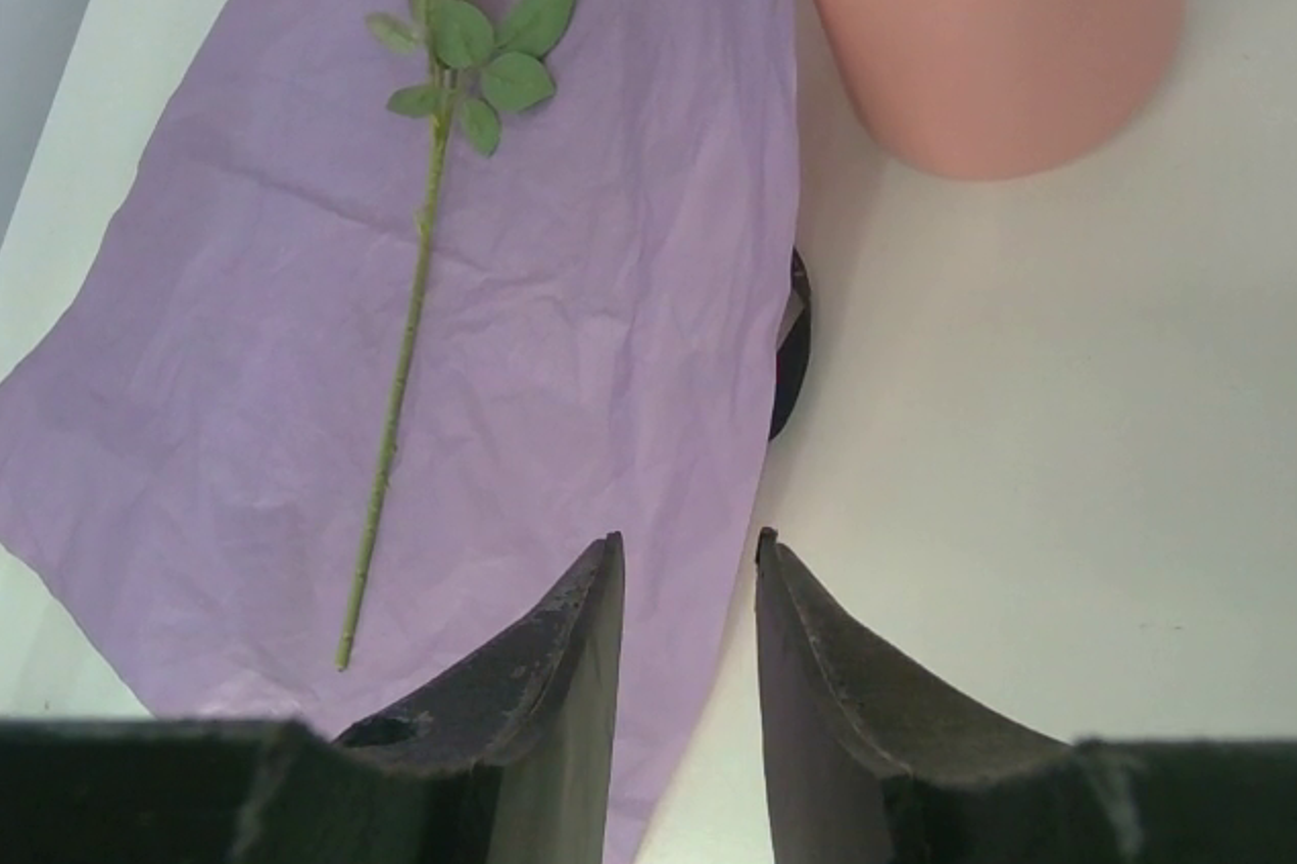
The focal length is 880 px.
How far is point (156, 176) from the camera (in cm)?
58.9
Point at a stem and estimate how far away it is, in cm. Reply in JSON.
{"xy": [440, 76], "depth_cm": 46.5}
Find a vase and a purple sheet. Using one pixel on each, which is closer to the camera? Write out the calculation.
Vase: at (999, 56), depth ≈ 26.9 cm
Purple sheet: at (158, 462), depth ≈ 48.9 cm
Comparison: 26.9 < 48.9
Closer: vase
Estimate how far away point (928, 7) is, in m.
0.254
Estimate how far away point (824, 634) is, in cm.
10.0
